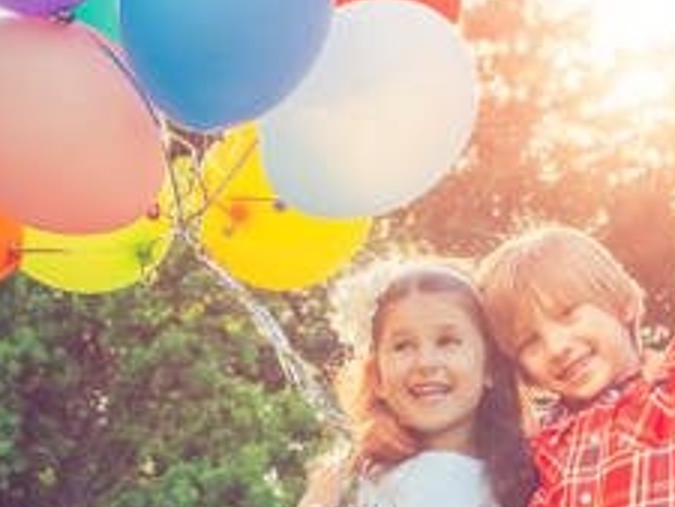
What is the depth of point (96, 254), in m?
2.77
